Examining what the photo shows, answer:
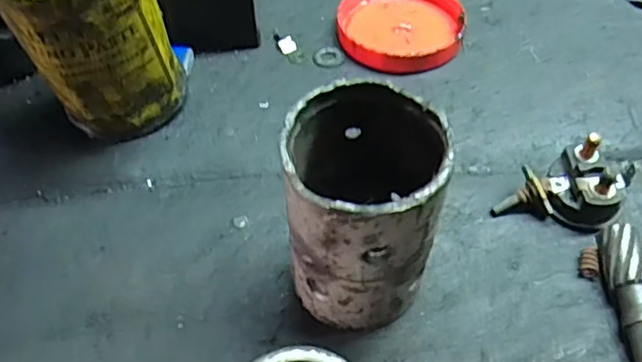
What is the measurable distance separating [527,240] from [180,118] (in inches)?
8.82

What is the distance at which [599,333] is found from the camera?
0.936ft

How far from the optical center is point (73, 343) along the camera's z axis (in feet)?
0.987

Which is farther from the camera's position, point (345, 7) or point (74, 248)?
point (345, 7)

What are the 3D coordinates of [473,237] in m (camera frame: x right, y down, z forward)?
(0.085, 0.031, 0.324)

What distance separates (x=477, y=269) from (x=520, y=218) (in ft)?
0.143

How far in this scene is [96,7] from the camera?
0.294 m

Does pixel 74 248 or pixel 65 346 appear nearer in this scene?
pixel 65 346

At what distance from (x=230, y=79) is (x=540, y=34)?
22.7 cm

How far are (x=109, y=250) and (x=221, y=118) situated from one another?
10.7 cm

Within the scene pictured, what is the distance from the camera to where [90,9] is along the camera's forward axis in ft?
0.961

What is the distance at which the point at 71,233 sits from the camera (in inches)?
13.31

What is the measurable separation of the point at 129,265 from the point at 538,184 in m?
0.226

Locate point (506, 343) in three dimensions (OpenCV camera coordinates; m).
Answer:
(0.092, 0.081, 0.286)

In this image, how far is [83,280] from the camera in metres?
0.319

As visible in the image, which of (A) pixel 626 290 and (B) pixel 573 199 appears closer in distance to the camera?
(A) pixel 626 290

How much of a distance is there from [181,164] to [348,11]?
16.7 centimetres

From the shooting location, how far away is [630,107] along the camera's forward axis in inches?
14.96

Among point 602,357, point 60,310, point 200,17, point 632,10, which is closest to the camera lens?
point 602,357

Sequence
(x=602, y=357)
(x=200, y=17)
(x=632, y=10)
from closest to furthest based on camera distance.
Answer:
(x=602, y=357)
(x=200, y=17)
(x=632, y=10)

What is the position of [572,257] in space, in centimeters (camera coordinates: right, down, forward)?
(13.7, 4.1, 31.2)

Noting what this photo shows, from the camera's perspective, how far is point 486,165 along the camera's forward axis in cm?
35.7

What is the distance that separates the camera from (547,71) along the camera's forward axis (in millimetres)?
404
